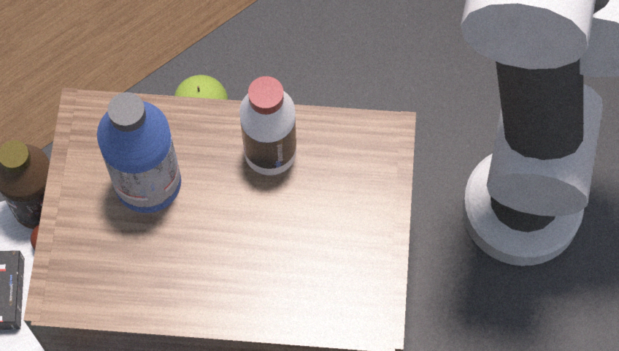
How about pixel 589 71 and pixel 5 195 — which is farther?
pixel 5 195

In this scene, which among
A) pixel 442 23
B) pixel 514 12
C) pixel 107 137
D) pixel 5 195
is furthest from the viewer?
pixel 442 23

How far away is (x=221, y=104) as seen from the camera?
1.275 metres

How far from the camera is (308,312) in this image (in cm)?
119.5

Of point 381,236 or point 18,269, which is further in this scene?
point 18,269

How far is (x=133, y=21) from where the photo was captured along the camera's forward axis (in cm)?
259.0

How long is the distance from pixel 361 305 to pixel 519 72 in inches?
9.93

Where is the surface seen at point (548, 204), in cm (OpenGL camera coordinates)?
(23.1, -2.8, -130.1)

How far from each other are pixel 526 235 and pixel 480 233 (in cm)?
4.8

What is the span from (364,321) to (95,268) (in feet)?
0.809

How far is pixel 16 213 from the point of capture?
4.680 feet

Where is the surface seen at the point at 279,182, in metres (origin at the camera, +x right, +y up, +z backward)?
(-0.028, -0.006, -1.243)

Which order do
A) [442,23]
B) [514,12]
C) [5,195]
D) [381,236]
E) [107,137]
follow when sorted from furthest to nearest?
[442,23]
[5,195]
[381,236]
[107,137]
[514,12]

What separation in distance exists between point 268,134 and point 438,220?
0.356m

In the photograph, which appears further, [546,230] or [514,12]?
[546,230]

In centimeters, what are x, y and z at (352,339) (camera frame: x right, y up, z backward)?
(3.8, -14.4, -118.5)

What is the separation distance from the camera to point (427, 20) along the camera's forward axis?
61.43 inches

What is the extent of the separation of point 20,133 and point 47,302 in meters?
1.348

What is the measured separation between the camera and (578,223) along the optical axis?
1426 mm

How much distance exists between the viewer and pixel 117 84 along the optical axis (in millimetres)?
2537

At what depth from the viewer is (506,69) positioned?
112.6 centimetres

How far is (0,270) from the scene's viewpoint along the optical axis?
1.414 metres

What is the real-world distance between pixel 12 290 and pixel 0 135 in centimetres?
114.0
